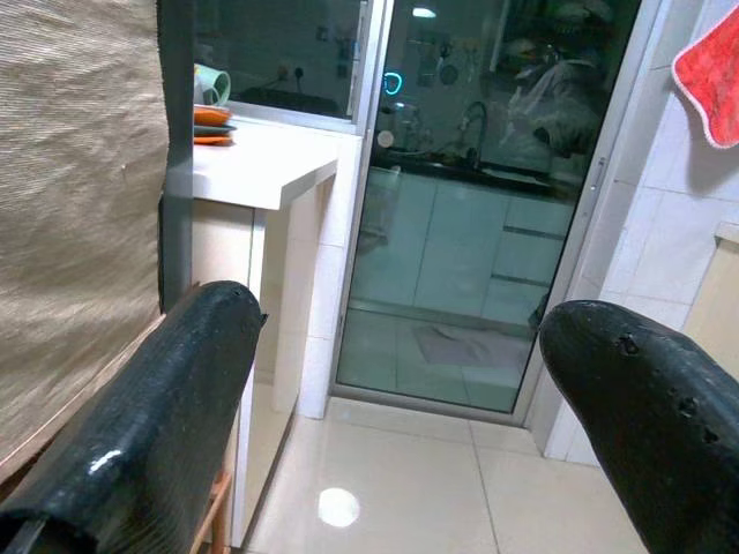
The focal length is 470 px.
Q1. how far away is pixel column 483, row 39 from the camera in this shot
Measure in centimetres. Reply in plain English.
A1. I'd say 106.0 cm.

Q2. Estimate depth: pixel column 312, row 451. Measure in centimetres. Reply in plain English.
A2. The camera is 114.0 cm from pixel column 312, row 451.

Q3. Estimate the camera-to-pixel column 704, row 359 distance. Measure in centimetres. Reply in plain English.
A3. 6.7 cm from the camera.

